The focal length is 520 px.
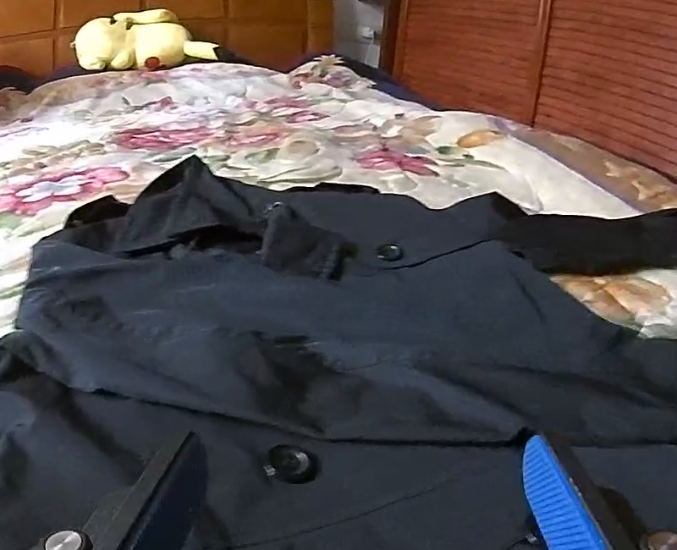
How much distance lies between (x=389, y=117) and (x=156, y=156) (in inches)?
20.00

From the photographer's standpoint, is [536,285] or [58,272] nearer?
[58,272]

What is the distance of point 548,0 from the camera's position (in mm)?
1085

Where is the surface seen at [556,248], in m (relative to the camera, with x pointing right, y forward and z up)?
(0.223, 0.505, 0.030)

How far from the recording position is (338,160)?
0.792 metres

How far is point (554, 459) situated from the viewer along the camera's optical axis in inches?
3.73

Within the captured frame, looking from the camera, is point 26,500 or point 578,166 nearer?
point 26,500

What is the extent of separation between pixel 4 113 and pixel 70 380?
50.24 inches

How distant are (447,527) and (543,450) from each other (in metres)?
0.132

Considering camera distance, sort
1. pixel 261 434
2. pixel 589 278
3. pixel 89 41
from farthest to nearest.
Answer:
pixel 89 41, pixel 589 278, pixel 261 434

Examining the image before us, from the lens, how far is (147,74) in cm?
144.7

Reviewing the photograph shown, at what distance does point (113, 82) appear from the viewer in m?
1.383

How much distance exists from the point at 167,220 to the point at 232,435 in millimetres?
298

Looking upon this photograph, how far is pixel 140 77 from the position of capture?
142.3 centimetres

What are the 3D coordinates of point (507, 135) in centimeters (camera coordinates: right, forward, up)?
(29.6, 87.3, 25.1)

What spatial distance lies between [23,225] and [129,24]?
1.253m

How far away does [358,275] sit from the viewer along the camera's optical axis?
1.517ft

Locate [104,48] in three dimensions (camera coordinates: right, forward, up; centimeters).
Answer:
(-73.4, 141.3, 71.5)

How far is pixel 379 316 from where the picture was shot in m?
0.397

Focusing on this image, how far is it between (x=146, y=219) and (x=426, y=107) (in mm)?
1079

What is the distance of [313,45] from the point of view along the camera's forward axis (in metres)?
1.910

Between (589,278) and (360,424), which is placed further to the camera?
(589,278)

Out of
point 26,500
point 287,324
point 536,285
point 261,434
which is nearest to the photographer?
point 26,500
